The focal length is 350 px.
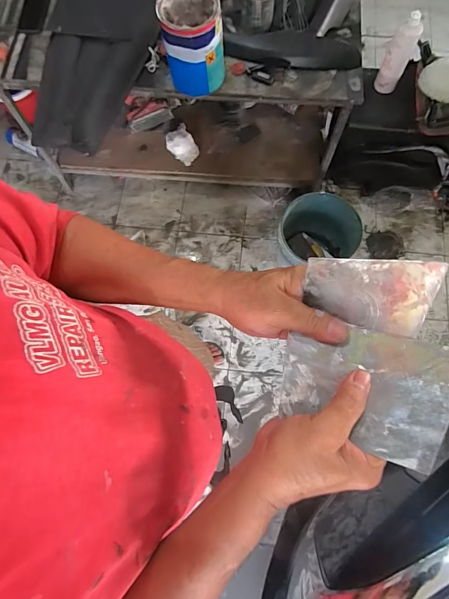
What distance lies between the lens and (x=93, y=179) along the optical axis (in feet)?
5.832

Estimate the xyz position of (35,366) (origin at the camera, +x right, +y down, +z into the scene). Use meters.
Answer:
(-0.116, 0.041, 0.216)

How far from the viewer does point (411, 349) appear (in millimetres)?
284

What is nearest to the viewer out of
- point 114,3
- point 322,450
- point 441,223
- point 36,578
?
point 36,578

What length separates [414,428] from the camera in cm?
25.7

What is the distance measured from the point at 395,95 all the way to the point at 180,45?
3.062 feet

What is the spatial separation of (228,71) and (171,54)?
210 millimetres

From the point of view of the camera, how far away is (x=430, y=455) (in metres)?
0.245

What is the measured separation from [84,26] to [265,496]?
145.6 centimetres

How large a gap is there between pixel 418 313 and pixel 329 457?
0.433ft

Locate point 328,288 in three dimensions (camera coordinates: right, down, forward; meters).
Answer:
(0.089, -0.010, 0.295)

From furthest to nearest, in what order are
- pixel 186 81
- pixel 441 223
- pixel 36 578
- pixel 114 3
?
pixel 441 223
pixel 114 3
pixel 186 81
pixel 36 578

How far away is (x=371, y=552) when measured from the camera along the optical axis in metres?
0.476

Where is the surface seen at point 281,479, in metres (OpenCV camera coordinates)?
(0.042, 0.134, 0.257)

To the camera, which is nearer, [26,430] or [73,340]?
[26,430]

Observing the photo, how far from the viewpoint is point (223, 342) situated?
4.869ft

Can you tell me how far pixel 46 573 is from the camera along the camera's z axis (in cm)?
19.8

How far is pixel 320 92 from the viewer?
3.555 feet

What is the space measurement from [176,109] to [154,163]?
0.315 metres

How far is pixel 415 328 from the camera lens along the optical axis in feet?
0.924

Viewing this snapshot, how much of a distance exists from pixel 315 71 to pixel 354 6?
361 mm

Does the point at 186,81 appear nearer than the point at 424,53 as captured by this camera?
Yes
